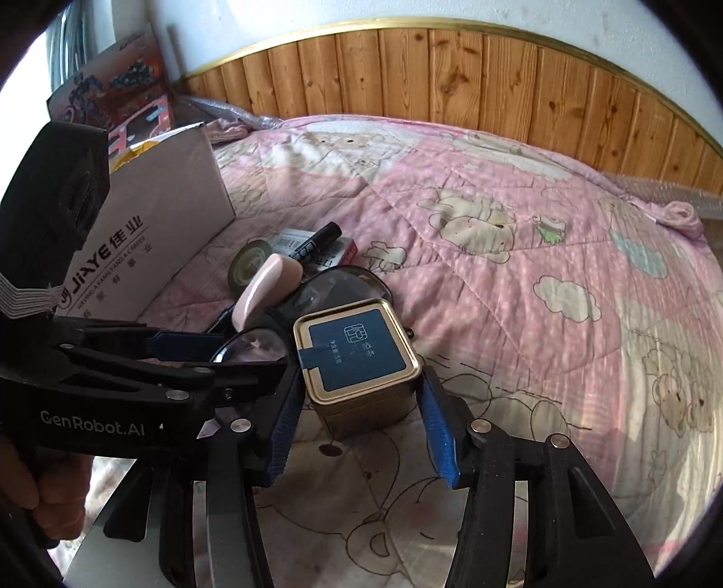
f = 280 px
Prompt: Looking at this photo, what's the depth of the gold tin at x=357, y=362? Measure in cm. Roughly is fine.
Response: Around 11 cm

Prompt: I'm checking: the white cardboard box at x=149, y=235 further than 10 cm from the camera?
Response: Yes

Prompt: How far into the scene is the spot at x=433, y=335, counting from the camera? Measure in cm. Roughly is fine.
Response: Around 17 cm

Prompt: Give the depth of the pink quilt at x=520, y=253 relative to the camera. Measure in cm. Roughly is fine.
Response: Around 21 cm

